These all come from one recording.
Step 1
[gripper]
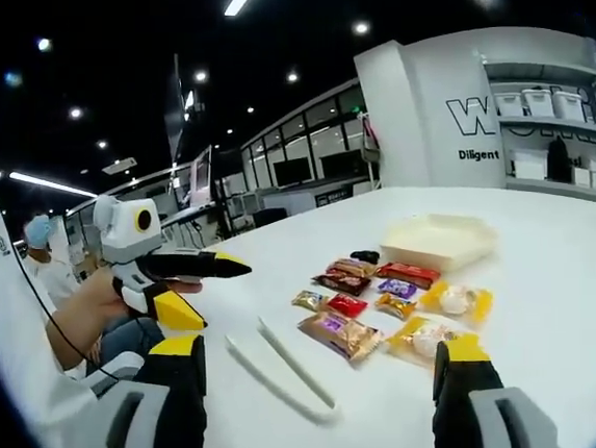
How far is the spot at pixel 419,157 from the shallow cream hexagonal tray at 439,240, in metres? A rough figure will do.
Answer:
2.3
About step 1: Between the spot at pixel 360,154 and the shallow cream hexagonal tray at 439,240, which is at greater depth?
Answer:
spot at pixel 360,154
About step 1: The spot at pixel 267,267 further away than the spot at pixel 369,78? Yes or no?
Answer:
no
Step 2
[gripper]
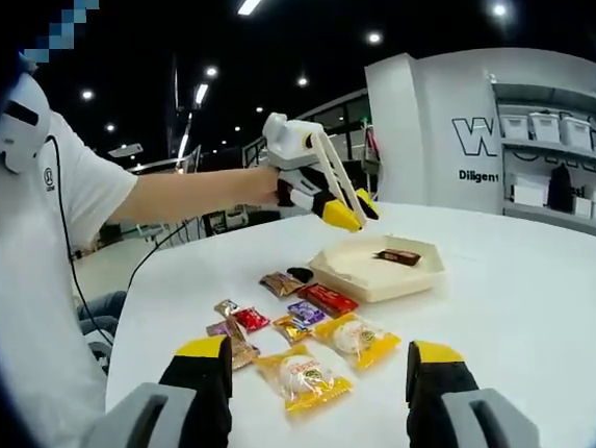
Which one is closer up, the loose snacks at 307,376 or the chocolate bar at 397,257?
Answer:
loose snacks
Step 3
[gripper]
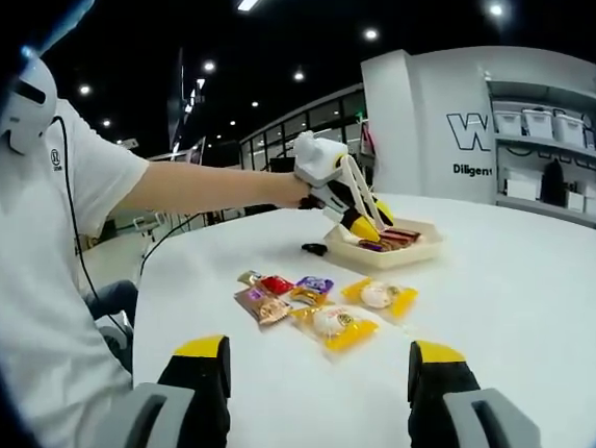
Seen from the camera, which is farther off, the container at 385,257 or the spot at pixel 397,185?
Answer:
spot at pixel 397,185
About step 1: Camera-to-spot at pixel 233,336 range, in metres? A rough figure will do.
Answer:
0.2
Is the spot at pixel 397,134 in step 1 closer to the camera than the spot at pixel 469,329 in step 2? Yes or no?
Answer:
no
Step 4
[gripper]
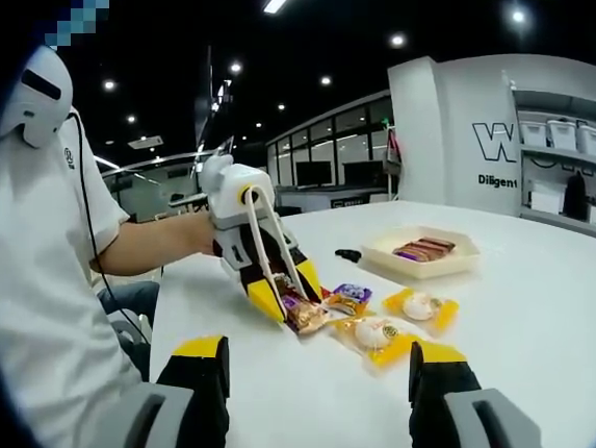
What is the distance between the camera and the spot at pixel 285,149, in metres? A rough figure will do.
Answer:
5.6
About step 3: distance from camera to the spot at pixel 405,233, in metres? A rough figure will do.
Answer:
0.4
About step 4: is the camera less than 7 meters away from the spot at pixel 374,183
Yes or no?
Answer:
yes
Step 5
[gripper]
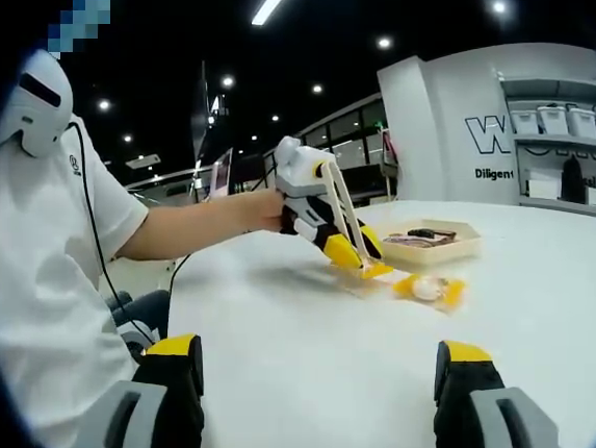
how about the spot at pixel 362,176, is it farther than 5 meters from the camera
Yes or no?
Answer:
no
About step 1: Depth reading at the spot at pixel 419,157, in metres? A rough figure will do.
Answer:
2.2
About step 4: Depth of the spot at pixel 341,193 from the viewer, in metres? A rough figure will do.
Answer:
2.4
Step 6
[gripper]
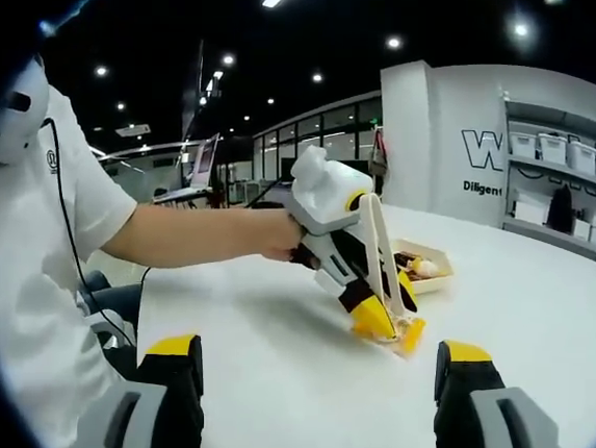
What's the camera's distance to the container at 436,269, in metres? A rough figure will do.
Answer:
0.3
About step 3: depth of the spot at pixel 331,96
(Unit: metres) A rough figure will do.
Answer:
3.6
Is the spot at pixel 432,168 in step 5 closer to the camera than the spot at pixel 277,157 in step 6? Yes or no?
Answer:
yes
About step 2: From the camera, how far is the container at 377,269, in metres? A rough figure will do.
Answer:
0.3
